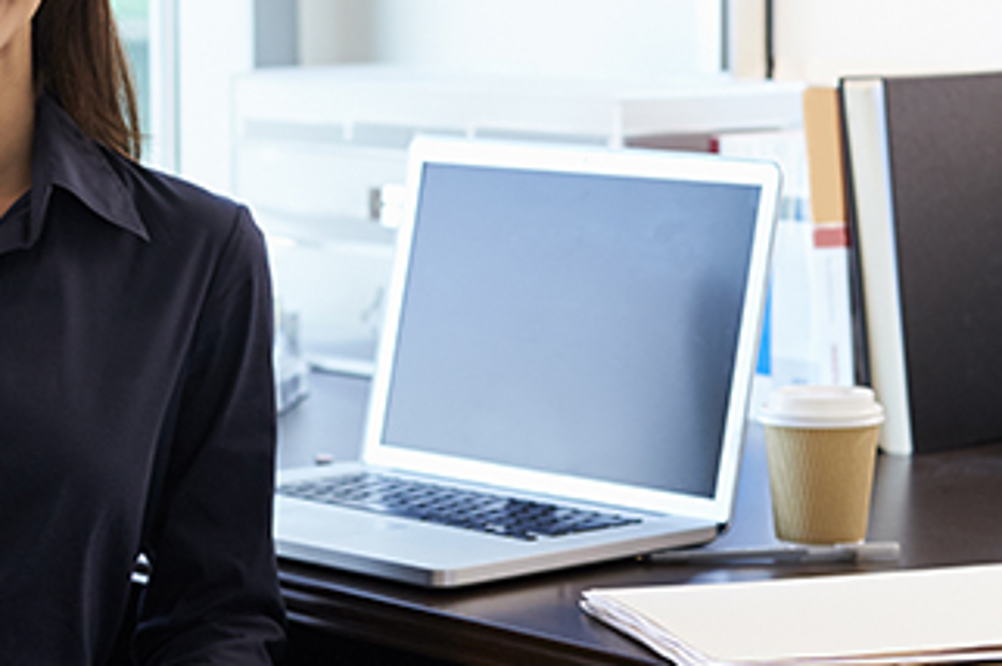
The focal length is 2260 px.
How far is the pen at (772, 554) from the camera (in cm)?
138.1
